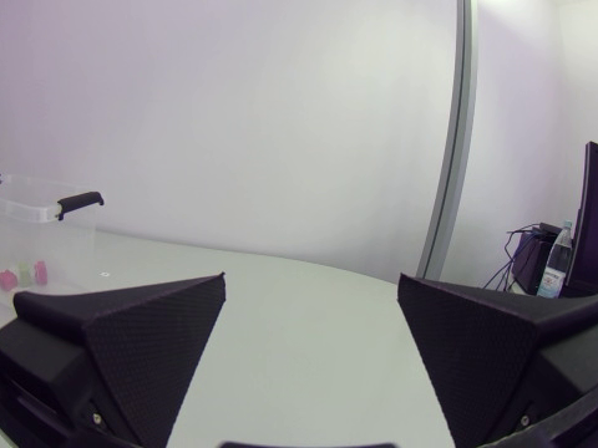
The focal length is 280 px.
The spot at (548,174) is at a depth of 1.14 m.
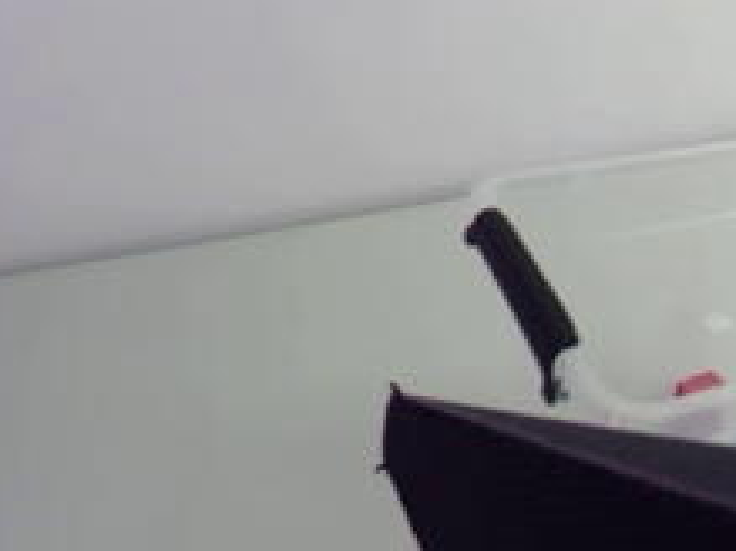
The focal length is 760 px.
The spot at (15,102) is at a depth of 0.61 m.
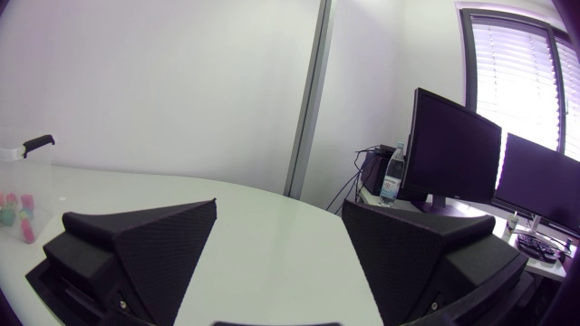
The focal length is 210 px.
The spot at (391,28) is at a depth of 1.39 m.
